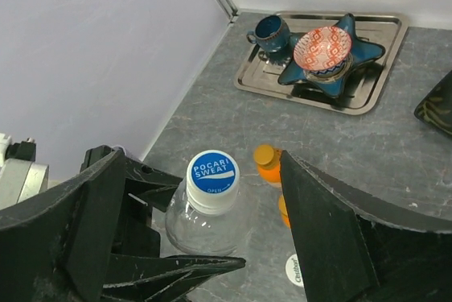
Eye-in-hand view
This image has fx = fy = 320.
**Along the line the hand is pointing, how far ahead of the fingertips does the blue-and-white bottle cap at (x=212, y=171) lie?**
0.008 m

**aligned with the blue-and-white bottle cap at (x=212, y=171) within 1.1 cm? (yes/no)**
No

